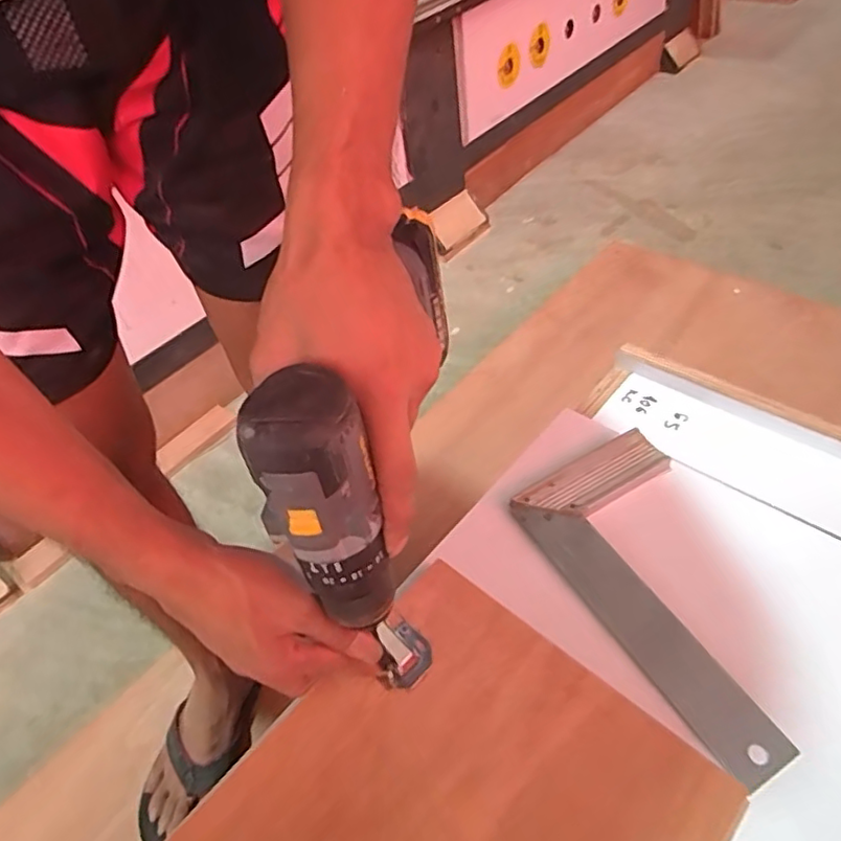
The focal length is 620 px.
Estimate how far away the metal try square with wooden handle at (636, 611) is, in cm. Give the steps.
Edges: (563, 466), (799, 753)
Real size ≈ 28.0 cm
Size in the image = √((799 − 563)² + (753 − 466)²) = 372 px
Depth = focal length × real size ÷ size in the image = 620 × 28.0 ÷ 372 = 46.7 cm
